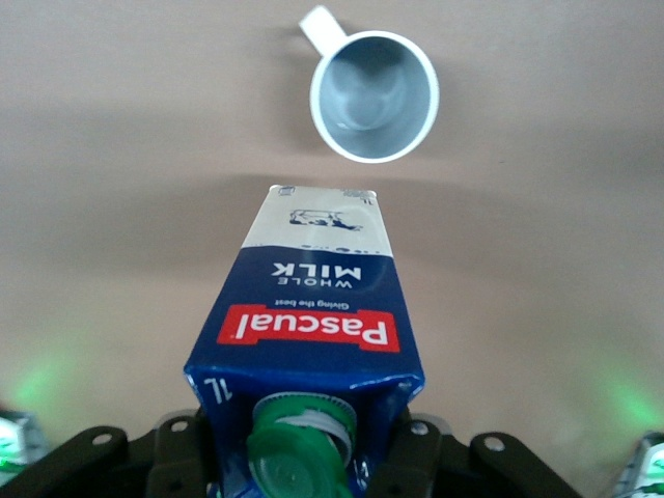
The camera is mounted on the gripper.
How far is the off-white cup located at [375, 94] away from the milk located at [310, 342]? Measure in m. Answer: 0.291 metres.
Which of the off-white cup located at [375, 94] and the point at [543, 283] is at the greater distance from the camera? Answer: The point at [543, 283].
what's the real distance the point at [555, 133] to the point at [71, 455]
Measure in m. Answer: 0.411 metres.
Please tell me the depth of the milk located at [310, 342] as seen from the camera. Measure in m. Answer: 0.117 metres.
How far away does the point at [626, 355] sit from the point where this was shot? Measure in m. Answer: 0.487 metres.
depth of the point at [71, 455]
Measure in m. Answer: 0.099 metres.
